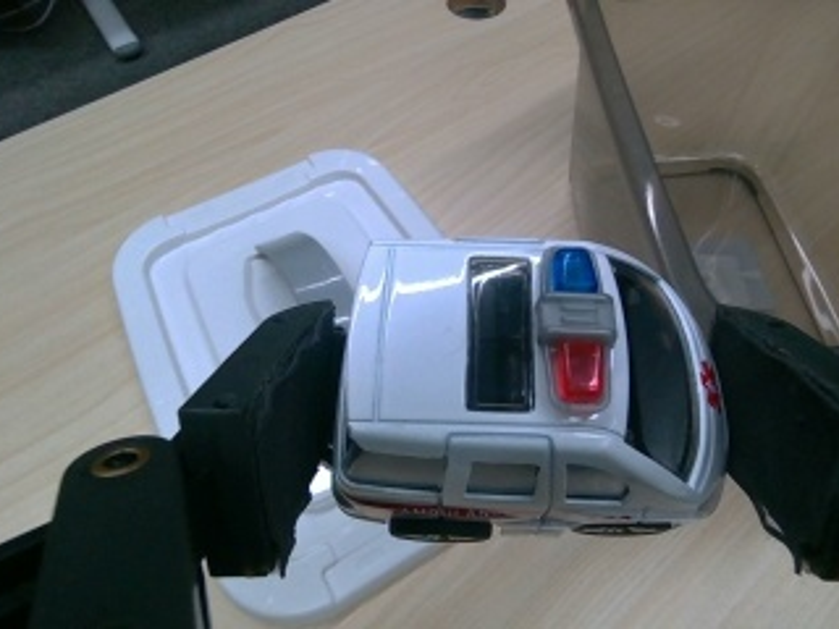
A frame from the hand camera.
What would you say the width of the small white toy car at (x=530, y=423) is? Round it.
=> 6 centimetres
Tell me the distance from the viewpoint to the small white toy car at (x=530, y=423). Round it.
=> 8 centimetres
